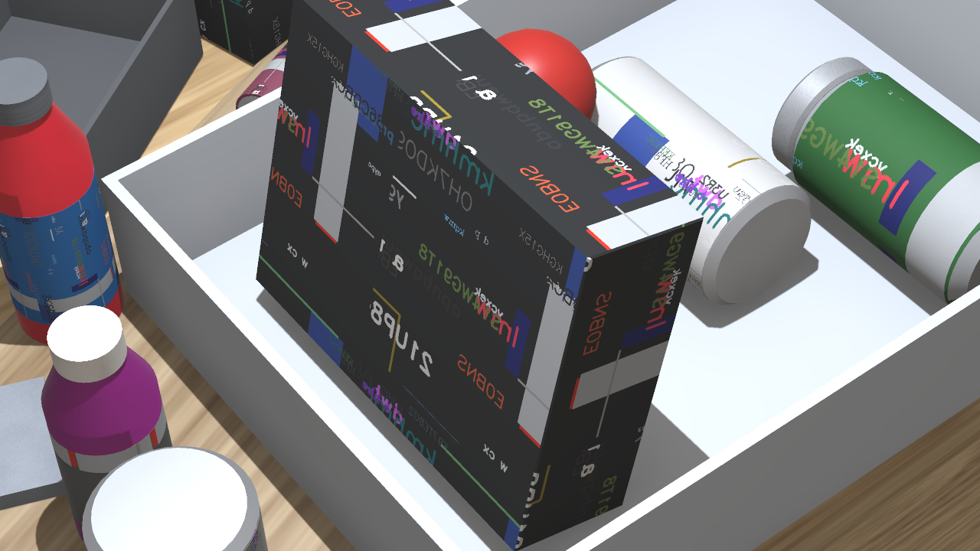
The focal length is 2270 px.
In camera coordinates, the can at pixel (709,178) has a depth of 102.7 cm.
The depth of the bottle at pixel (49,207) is 99.8 cm.
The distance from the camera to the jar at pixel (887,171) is 103.5 cm.
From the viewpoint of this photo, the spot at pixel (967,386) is 100.6 cm away.
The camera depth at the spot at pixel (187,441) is 102.1 cm.
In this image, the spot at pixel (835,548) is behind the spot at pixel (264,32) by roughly 69.5 cm.
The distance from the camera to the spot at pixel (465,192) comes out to 90.6 cm.
